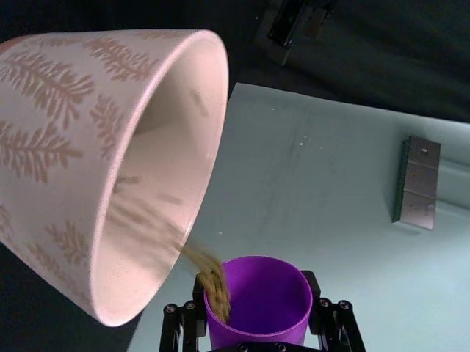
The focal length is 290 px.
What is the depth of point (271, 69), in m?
0.803
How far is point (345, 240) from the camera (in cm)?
75.1
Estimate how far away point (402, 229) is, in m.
0.762
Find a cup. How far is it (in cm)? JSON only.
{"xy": [108, 113], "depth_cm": 7.7}
